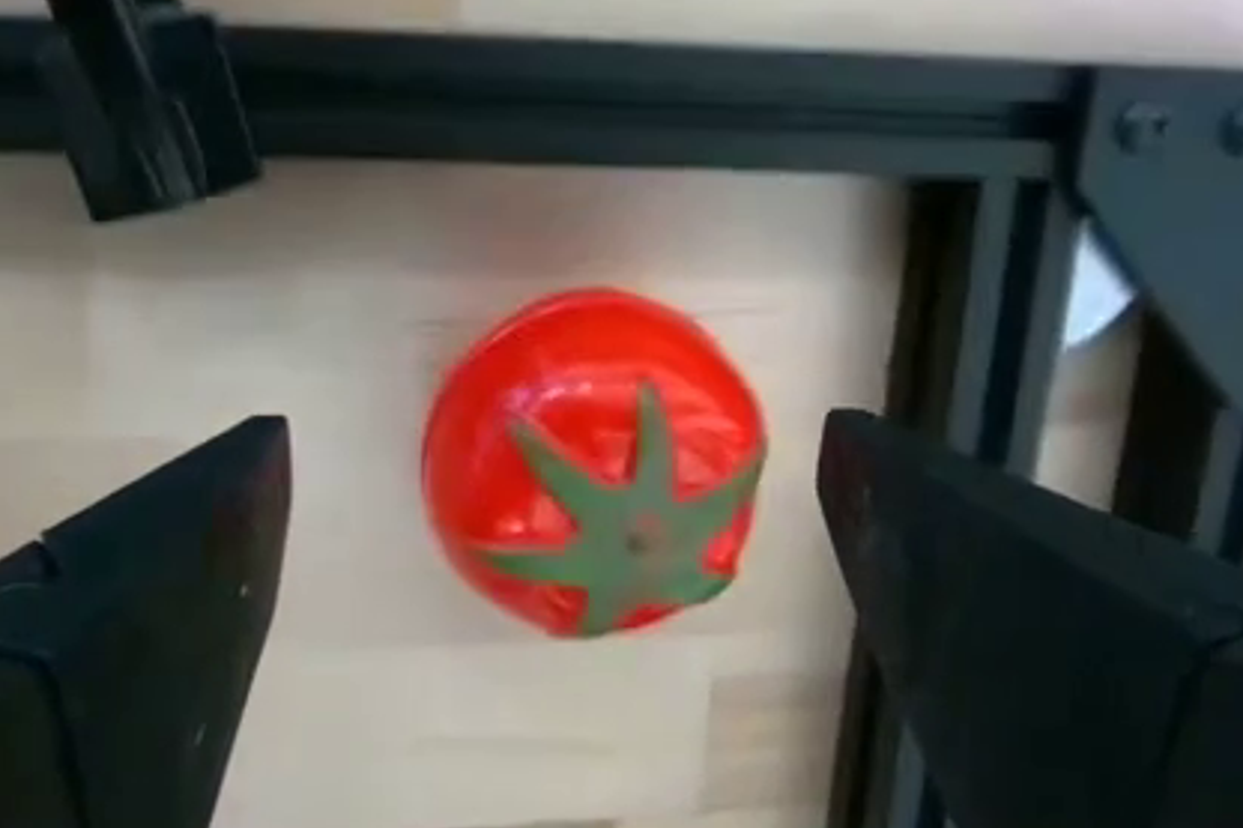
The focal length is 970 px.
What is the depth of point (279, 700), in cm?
18.8
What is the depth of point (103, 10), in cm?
13.2
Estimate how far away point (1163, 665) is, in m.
0.060
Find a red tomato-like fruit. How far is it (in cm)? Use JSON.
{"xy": [596, 428], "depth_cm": 14.1}
